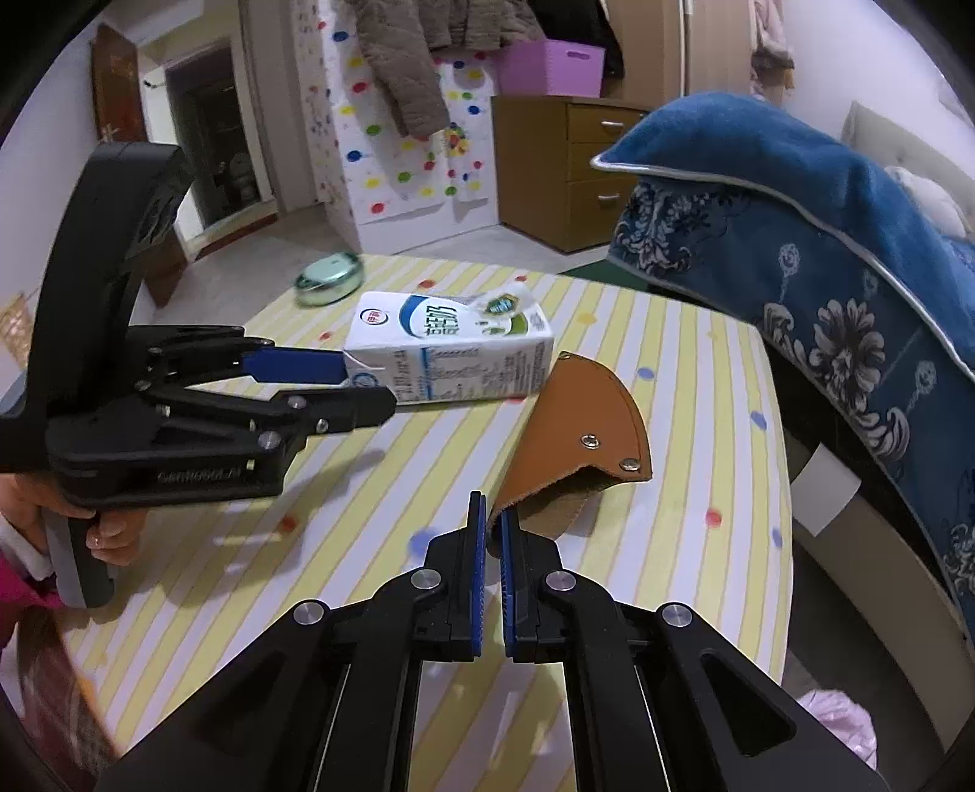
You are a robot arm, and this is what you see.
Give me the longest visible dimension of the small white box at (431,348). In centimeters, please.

10.7

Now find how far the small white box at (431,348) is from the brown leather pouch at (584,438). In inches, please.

3.5

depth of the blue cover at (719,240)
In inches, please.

12.9

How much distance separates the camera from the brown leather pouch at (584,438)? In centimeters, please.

14.4

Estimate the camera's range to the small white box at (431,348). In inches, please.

7.2

